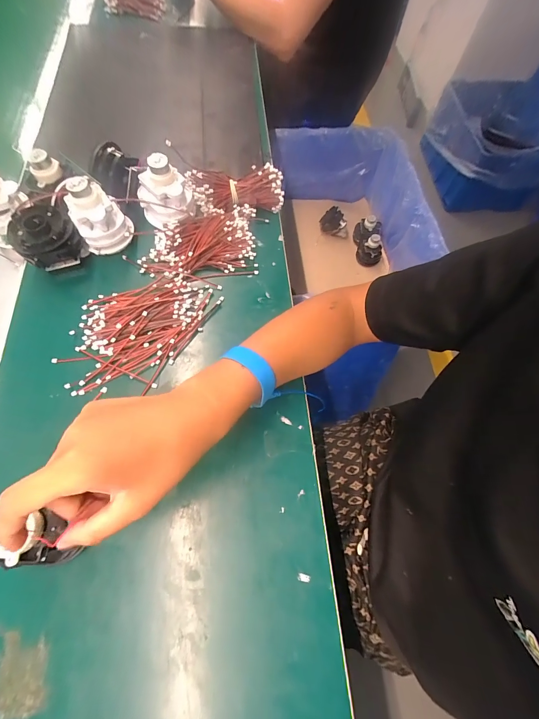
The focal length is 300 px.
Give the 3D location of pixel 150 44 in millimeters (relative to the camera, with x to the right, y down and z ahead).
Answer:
(-251, -665, 637)

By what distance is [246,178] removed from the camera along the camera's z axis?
42.9cm

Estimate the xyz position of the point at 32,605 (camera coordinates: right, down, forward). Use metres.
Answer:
(-0.205, 0.213, 0.261)

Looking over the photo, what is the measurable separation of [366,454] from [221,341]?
0.873ft

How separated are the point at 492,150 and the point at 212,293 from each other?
154.3 cm

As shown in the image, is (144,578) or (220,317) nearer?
(144,578)

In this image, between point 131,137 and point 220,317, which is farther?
point 131,137

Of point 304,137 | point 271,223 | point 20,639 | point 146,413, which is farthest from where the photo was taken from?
point 304,137

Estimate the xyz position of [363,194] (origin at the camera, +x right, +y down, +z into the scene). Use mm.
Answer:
(311, -546, 997)

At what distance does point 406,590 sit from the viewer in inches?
12.81

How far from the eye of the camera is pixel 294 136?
0.870 meters

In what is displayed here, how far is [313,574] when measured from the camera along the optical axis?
0.283m

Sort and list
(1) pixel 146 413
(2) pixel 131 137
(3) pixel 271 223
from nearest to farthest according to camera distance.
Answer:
(1) pixel 146 413, (3) pixel 271 223, (2) pixel 131 137

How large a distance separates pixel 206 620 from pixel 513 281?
0.375 meters

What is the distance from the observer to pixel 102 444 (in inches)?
7.34

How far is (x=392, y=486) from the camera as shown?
385 millimetres

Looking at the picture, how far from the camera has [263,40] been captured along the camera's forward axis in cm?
70.3

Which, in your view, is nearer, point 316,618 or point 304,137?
point 316,618

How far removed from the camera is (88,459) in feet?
0.589

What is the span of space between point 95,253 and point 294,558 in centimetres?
43.4

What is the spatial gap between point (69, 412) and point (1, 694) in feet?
0.754

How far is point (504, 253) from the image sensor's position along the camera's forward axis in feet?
0.781

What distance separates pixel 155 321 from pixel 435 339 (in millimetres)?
310
